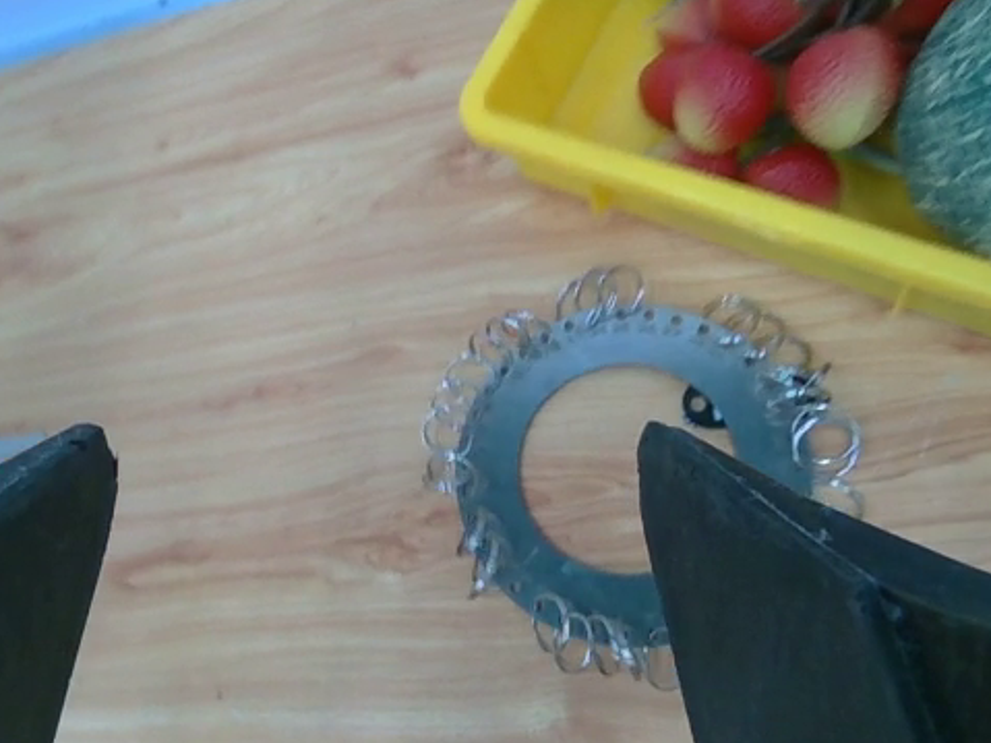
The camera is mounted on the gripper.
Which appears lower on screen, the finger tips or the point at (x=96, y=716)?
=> The point at (x=96, y=716)
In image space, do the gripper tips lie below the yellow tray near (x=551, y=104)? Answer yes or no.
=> Yes
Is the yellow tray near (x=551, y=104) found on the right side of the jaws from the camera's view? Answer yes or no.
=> Yes
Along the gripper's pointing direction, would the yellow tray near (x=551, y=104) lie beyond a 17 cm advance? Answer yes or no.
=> Yes
